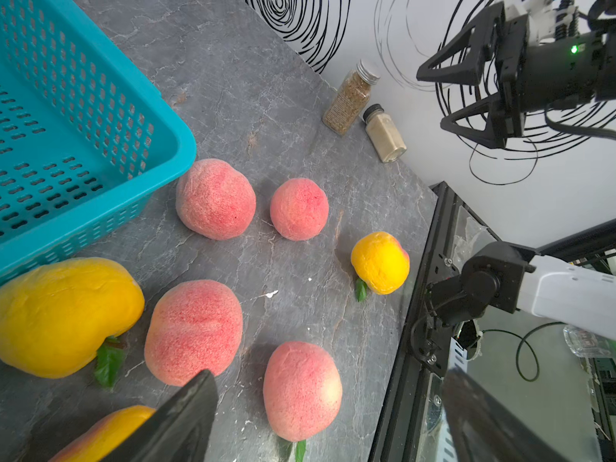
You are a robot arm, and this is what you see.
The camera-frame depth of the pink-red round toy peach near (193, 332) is 7.8 in.
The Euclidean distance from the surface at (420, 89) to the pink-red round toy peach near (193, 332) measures 22.1 in.
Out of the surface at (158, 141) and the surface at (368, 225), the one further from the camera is the surface at (368, 225).
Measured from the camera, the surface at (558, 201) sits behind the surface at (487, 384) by 4.2 in.
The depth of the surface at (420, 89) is 20.2 in.
